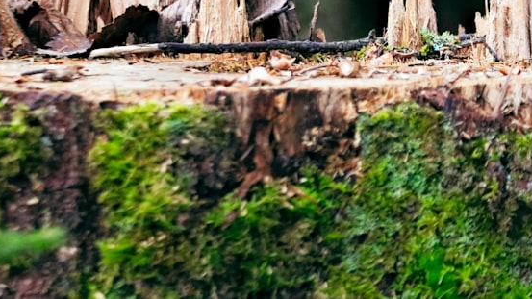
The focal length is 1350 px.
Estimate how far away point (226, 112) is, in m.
0.511
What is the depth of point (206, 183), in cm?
50.8
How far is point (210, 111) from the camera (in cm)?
51.0
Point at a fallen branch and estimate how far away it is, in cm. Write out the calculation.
Location: (239, 48)
Endpoints: (88, 54), (374, 39)
Span in pixels = sqrt((374 - 88)^2 + (54 - 39)^2) = 286 px
True span: about 12.8 cm
Distance from the camera = focal length * true span / span in pixels = 1350 * 12.8 / 286 = 60.4 cm
